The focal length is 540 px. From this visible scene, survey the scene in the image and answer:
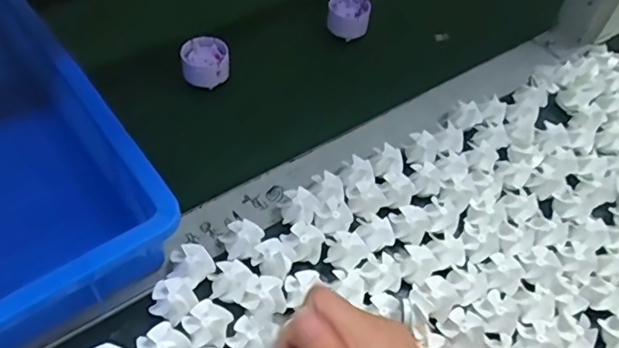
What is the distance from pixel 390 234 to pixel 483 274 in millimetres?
77

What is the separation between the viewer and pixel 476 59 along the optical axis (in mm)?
815

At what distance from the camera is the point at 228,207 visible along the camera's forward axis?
0.458 metres

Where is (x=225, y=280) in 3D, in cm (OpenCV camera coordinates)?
(-6.3, 7.9, 40.2)

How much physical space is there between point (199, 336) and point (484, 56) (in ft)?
1.992

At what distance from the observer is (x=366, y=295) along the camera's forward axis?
40.7 cm

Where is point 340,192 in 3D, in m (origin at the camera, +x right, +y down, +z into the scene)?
(0.026, 0.016, 0.454)

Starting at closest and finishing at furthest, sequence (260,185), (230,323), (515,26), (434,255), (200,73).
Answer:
(230,323)
(434,255)
(260,185)
(200,73)
(515,26)

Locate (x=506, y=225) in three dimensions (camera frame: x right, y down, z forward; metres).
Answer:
(0.160, 0.042, 0.445)

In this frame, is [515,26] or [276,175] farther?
[515,26]

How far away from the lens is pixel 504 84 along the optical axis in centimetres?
57.3

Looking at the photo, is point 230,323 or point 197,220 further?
point 197,220

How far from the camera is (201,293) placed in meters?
0.402

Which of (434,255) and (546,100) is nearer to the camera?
(434,255)

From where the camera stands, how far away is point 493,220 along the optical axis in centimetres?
45.2

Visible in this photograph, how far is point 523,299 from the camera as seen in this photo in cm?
41.0

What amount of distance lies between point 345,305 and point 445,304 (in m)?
0.131

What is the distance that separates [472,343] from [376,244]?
0.334 feet

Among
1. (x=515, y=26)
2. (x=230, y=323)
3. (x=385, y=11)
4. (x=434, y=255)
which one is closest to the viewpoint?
(x=230, y=323)

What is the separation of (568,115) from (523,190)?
0.131m

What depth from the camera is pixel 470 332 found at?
1.271ft

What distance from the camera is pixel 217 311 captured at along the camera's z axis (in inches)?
15.06

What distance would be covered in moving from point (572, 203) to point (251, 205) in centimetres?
27.5
